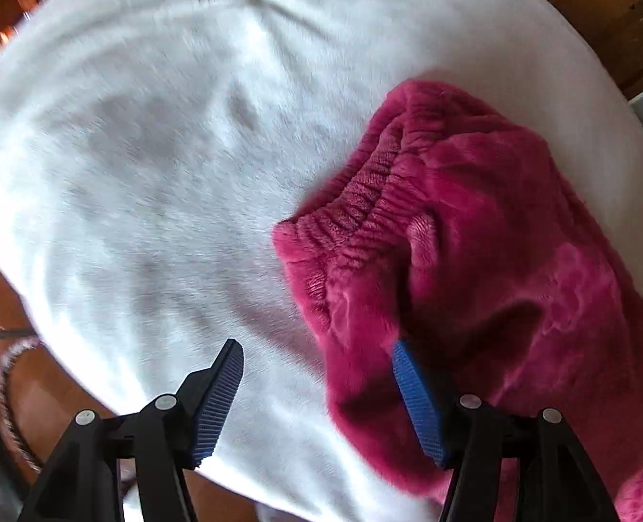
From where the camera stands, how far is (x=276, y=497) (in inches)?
6.69

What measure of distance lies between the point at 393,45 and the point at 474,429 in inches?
11.01

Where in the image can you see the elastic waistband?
[355, 199]

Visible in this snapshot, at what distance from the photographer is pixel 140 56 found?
18.9 centimetres

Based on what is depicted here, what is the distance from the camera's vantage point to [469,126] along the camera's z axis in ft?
0.492

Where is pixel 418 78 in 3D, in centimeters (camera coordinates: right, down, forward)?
(8.1, -15.3, 20.6)

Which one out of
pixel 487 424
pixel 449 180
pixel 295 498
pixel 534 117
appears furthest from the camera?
pixel 534 117

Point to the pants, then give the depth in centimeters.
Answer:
(476, 286), 13.9 centimeters

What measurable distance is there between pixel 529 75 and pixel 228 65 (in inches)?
12.02

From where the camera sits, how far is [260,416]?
0.172 m

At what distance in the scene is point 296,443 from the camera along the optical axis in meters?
0.173

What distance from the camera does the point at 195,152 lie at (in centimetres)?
19.1

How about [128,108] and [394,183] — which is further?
[128,108]

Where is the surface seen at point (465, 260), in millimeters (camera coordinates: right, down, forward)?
(73, 0, 139)

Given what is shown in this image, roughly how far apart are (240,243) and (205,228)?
0.026 metres

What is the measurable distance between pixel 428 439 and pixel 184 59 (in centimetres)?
30.0

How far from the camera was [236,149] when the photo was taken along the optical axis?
7.76 inches

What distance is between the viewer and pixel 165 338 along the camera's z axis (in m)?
0.169
